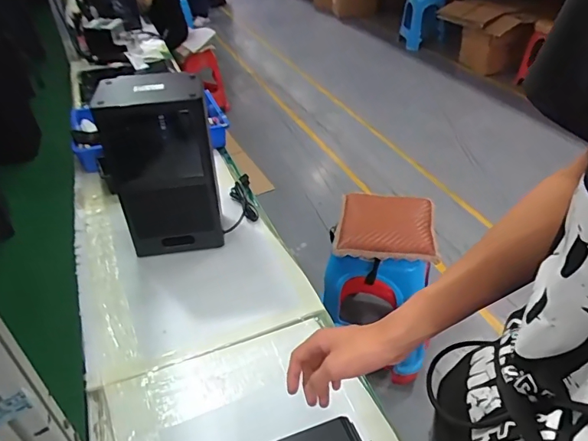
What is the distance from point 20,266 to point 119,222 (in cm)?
28.2

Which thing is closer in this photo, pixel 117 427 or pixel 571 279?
pixel 571 279

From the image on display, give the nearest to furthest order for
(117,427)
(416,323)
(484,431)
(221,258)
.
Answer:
(484,431) → (416,323) → (117,427) → (221,258)

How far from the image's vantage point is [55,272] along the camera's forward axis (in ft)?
3.932

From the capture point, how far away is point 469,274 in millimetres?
439

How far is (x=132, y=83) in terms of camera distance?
0.840m

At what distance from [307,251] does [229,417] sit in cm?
145.5

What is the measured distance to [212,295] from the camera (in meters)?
0.913

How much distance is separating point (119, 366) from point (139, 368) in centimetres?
3.4

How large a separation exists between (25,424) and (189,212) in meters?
0.579

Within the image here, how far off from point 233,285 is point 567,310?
2.406 feet

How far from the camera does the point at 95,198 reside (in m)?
1.171

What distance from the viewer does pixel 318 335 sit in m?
0.517

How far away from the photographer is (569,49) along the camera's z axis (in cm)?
31.6

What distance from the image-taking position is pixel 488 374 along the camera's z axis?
1.328ft

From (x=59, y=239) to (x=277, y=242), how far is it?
606 millimetres

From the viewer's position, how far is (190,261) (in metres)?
0.992

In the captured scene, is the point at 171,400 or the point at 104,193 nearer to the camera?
the point at 171,400

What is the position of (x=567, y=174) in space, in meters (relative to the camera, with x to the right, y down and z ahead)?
(0.243, -0.040, 0.403)

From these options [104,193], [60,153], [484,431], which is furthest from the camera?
[60,153]

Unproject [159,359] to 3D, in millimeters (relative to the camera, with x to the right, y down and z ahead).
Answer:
(-234, 243, 790)

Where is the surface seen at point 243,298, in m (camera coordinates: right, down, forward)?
(-0.102, 0.157, 0.909)

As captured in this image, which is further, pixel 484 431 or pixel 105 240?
pixel 105 240
